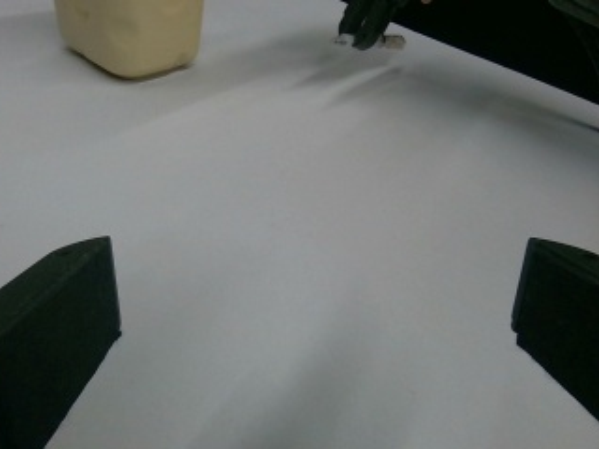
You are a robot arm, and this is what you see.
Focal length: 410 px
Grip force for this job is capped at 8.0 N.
**Question:** Would you say point (598, 341) or point (281, 68) is farther from the camera?
**Answer:** Point (281, 68) is farther.

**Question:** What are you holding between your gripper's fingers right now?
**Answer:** Nothing, the gripper is empty.

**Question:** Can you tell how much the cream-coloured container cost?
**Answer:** No, I can't tell its price from a photo.

**Question:** quick q: point (390, 277) farther from cam than point (350, 143)?
**Answer:** No

**Question:** Let me know whether the point seen at (130, 34) is farther from the camera than 12 cm.
**Answer:** Yes

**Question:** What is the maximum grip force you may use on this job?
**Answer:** 8.0 N

**Question:** does point (569, 294) sit further than 20 cm away from the lens
**Answer:** No

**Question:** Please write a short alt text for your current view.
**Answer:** Open gripper jaws over a mostly bare pale surface

